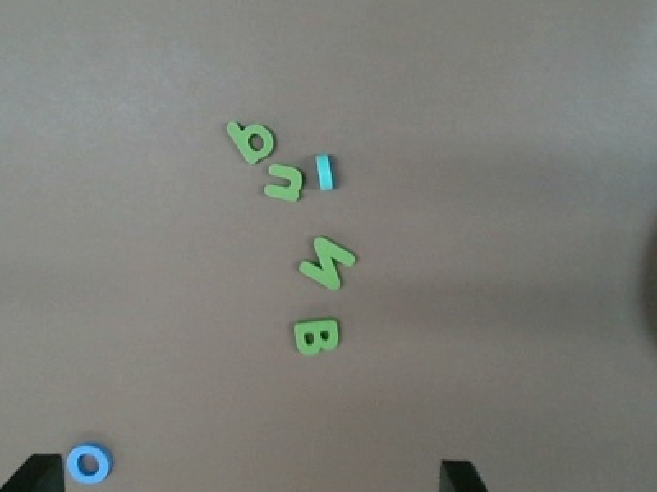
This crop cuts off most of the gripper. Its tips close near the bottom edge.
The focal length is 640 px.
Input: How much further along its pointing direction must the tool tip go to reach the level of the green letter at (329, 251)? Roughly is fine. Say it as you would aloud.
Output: twenty-nine centimetres
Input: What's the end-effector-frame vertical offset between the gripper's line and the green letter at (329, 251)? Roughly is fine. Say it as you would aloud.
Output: four centimetres up
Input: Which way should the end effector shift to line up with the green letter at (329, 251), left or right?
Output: right
